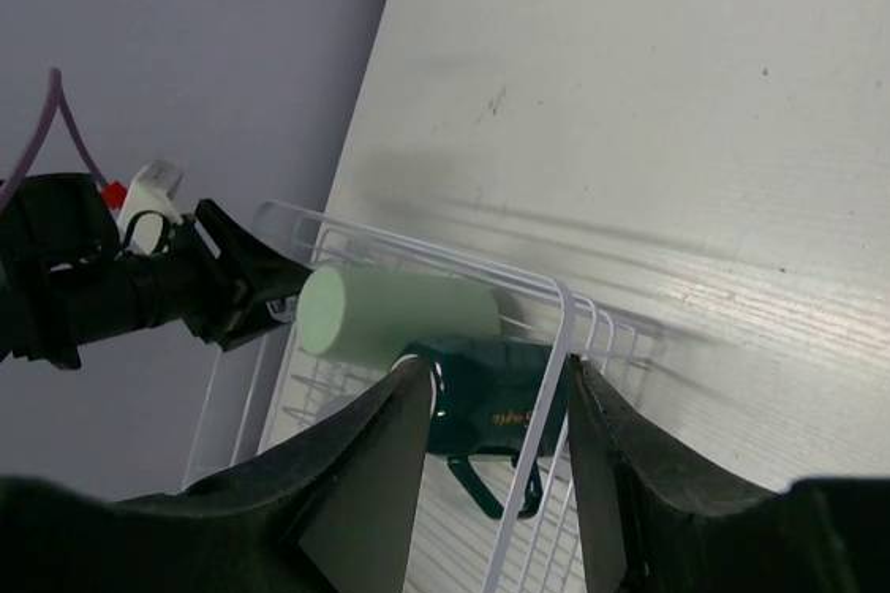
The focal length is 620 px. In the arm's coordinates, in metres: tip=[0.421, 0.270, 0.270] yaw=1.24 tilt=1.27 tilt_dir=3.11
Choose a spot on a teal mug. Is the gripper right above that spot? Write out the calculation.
Teal mug: at (490, 402)
Going straight down, the gripper lands at: (836, 425)
Offset right in the picture: about -0.155 m
Offset up in the picture: about 0.014 m
Picture right, in the arm's axes = (cos(yaw), sin(yaw)) = (cos(1.24), sin(1.24)) = (0.325, 0.946)
Picture up, in the arm's axes = (-sin(yaw), cos(yaw)) = (-0.946, 0.325)
Move = offset right * picture right + offset up * picture up = -0.155 * (0.325, 0.946) + 0.014 * (-0.946, 0.325) = (-0.064, -0.142) m
Target = tip + move = (0.421, 0.270) + (-0.064, -0.142) = (0.357, 0.128) m
Distance to move = sqrt((-0.064)^2 + (-0.142)^2) = 0.156 m
Lined up (within 0.02 m)? 0.156 >= 0.02, so no
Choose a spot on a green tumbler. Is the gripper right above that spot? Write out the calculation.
Green tumbler: at (403, 315)
Going straight down, the gripper lands at: (836, 425)
Offset right in the picture: about -0.228 m
Offset up in the picture: about 0.076 m
Picture right, in the arm's axes = (cos(yaw), sin(yaw)) = (cos(1.24), sin(1.24)) = (0.325, 0.946)
Picture up, in the arm's axes = (-sin(yaw), cos(yaw)) = (-0.946, 0.325)
Move = offset right * picture right + offset up * picture up = -0.228 * (0.325, 0.946) + 0.076 * (-0.946, 0.325) = (-0.146, -0.191) m
Target = tip + move = (0.421, 0.270) + (-0.146, -0.191) = (0.275, 0.079) m
Distance to move = sqrt((-0.146)^2 + (-0.191)^2) = 0.240 m
Lined up (within 0.02 m)? 0.240 >= 0.02, so no
